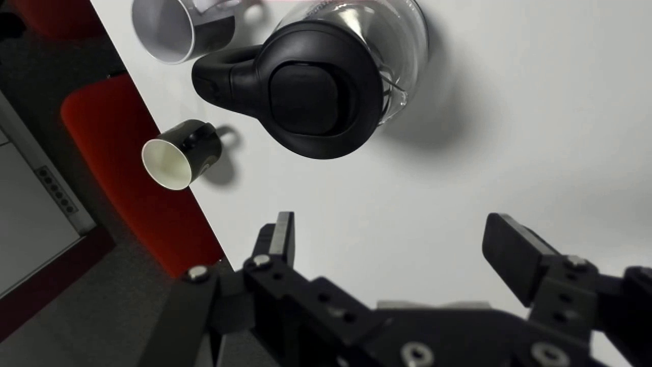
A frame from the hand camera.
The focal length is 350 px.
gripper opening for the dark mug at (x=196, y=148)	8.4 centimetres
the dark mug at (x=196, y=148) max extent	12.7 centimetres
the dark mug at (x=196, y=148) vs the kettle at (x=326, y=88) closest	The kettle
